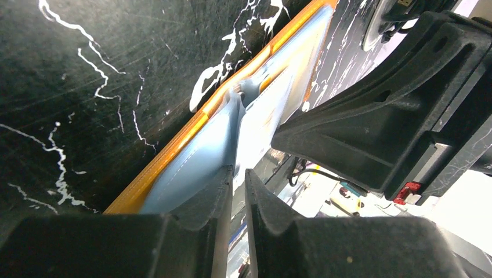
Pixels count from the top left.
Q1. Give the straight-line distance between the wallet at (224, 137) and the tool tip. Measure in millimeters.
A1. ~35 mm

